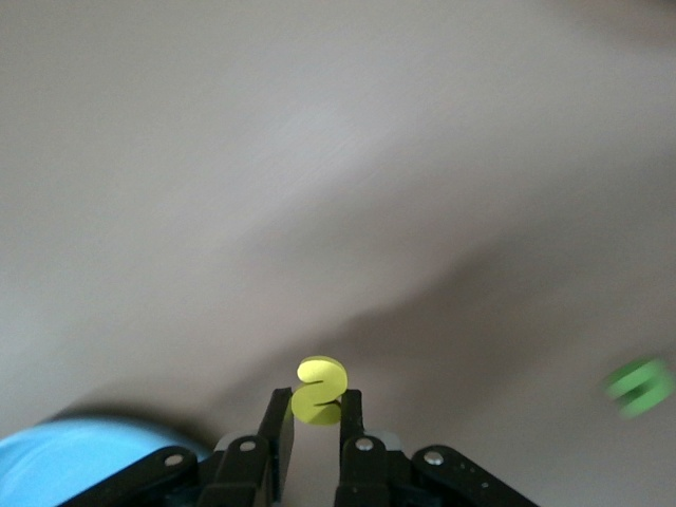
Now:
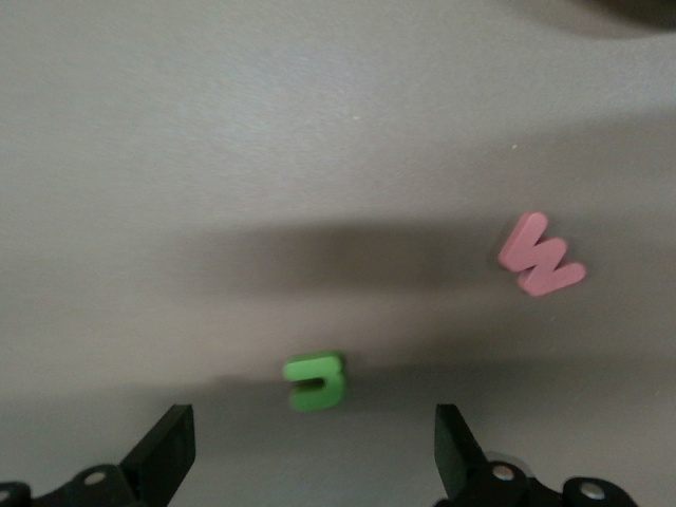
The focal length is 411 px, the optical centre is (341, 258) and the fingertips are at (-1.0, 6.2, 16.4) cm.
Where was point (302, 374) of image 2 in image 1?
[630, 386]
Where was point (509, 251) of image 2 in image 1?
out of view
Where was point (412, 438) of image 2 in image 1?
out of view
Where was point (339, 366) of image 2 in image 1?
[659, 366]
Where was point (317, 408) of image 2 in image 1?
[646, 409]
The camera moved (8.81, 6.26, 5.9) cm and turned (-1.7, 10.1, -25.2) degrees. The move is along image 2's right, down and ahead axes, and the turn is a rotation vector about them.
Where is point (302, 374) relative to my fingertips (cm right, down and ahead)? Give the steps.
In image 1: (630, 386)
Lens distortion: small
Corrected for the turn = (630, 386) rotated by (1.7, -10.1, 25.2) degrees = (464, 448)
Shift in x = 464 - 302 = 162 px
Pixels from centre = 464 - 341 = 123 px
Depth = (focal length * move right - pixels from centre * move ahead) / shift = (411 * 8.81 - 123 * 5.9) / 162 = (3620.91 - 725.7) / 162 = 2895.21 / 162 = 17.9 cm
Right of the camera = (x - centre x) * depth / focal length = (302 - 341) * 17.9 / 411 = -1.7 cm
Down from the camera = (y - centre y) * depth / focal length = (374 - 258) * 17.9 / 411 = 5.1 cm
From the fingertips = (right, down, depth) - fingertips = (-1.7, 5.1, 17.9) - (-1.0, 6.2, 16.4) = (-0.7, -1.1, 1.5) cm
Between the fingers? maybe
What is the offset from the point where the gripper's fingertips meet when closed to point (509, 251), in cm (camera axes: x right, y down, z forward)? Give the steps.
In image 1: out of view, so can't triangulate
Depth by eye ≈ 16.6 cm
Right of the camera = (x - centre x) * depth / focal length = (509 - 341) * 16.6 / 411 = 6.8 cm
Down from the camera = (y - centre y) * depth / focal length = (251 - 258) * 16.6 / 411 = -0.3 cm
From the fingertips = (right, down, depth) - fingertips = (6.8, -0.3, 16.6) - (-1.0, 6.2, 16.4) = (7.8, -6.5, 0.2) cm
Between the fingers? no
